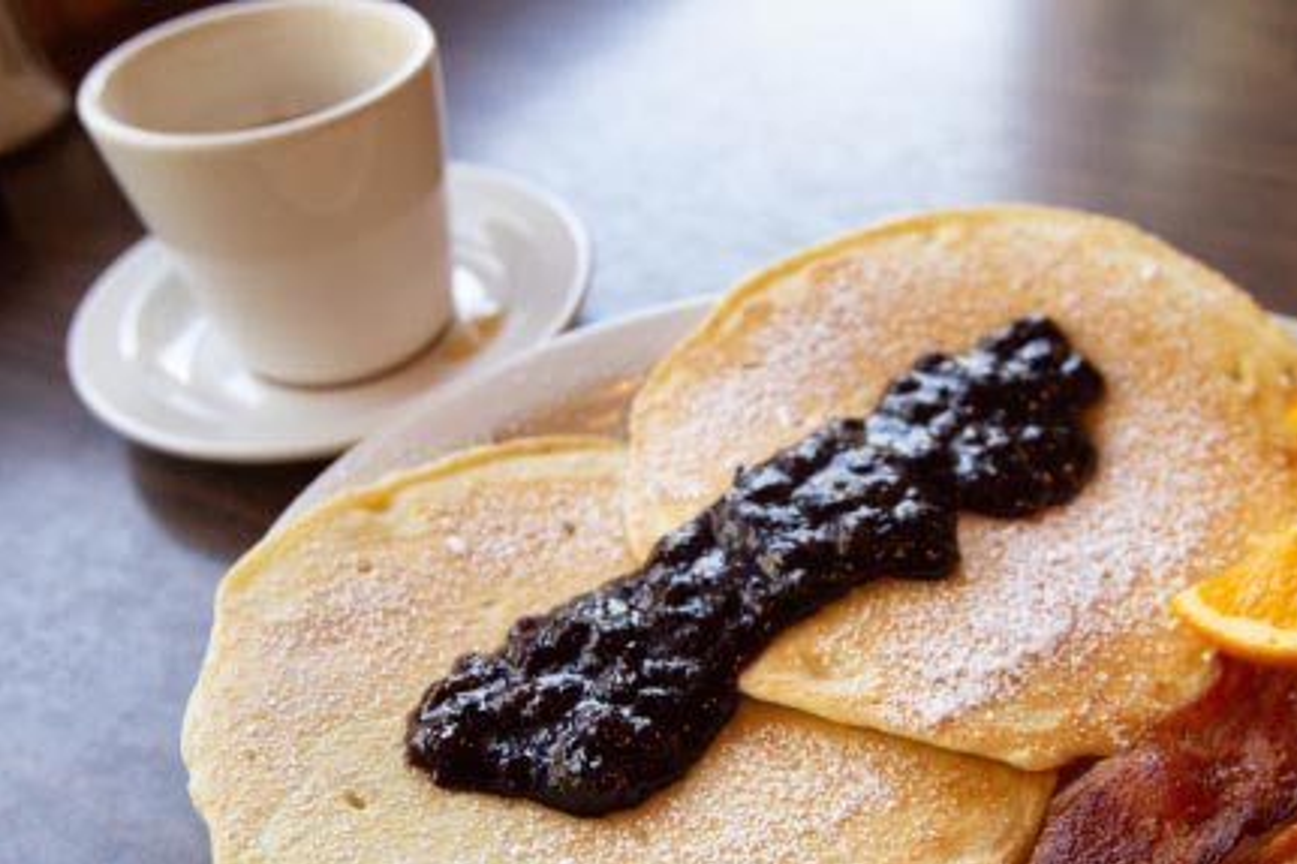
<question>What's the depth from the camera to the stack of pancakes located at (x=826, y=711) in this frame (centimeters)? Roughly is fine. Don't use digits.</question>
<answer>twenty-eight centimetres</answer>
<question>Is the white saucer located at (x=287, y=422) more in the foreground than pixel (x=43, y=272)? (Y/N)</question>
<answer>Y</answer>
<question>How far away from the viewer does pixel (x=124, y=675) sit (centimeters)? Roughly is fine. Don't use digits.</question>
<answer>thirty-three centimetres</answer>
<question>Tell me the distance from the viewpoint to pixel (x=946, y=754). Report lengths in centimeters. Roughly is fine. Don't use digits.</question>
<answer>twenty-eight centimetres</answer>
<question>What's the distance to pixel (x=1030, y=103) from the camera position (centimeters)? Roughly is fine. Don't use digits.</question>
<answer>forty-nine centimetres</answer>
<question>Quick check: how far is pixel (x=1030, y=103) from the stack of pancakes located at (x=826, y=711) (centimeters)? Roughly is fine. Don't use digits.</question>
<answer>twenty-eight centimetres</answer>
